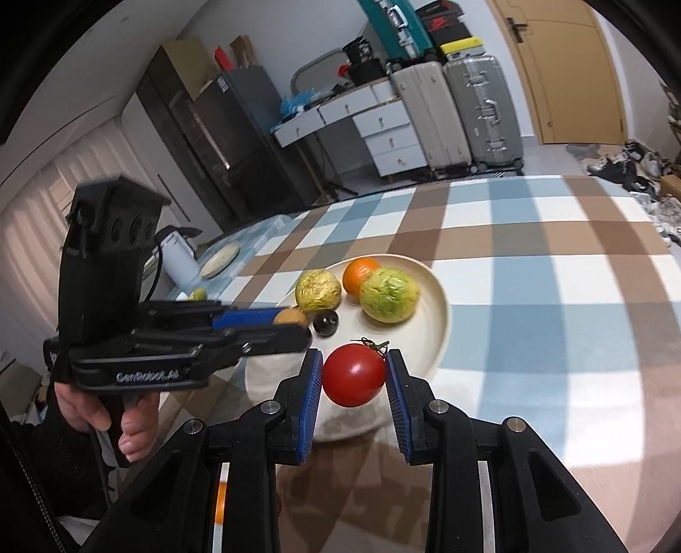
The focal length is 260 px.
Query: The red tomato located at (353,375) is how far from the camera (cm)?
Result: 11.5
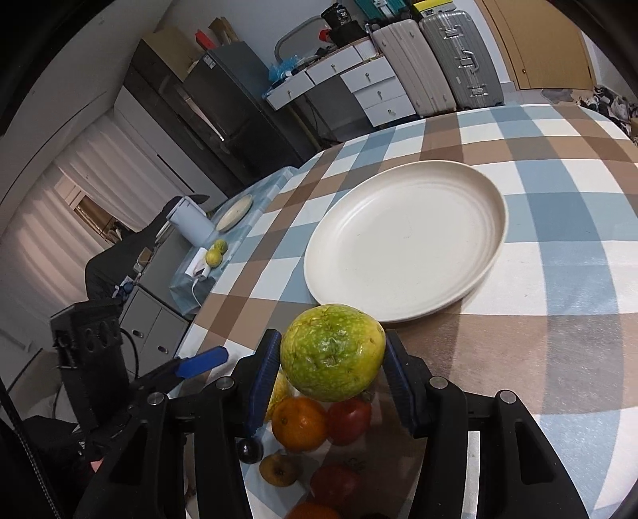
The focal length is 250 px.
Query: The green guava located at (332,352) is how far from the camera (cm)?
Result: 9.3
